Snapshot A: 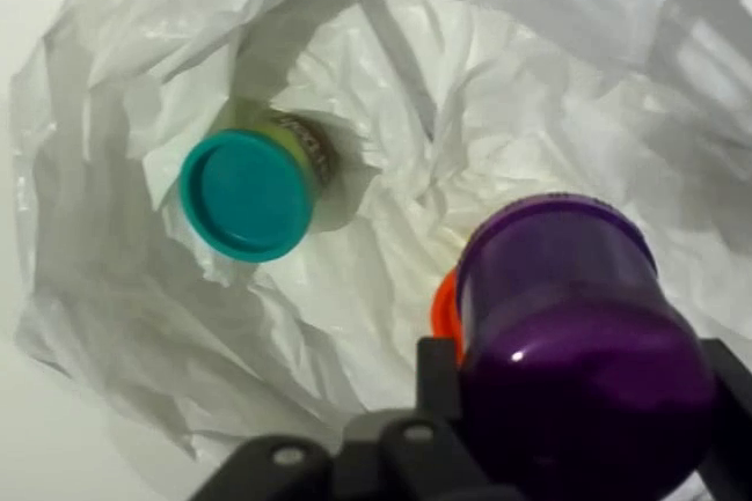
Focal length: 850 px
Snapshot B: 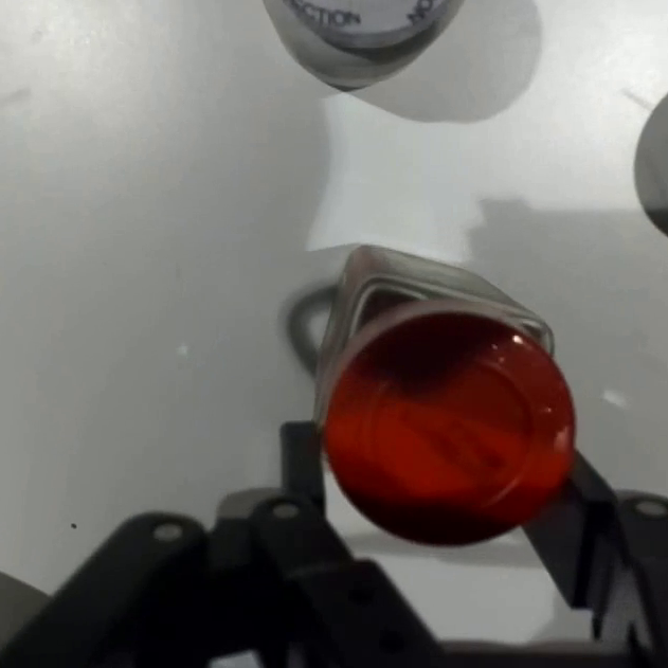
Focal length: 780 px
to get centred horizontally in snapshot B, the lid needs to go left.
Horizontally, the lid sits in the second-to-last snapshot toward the left.
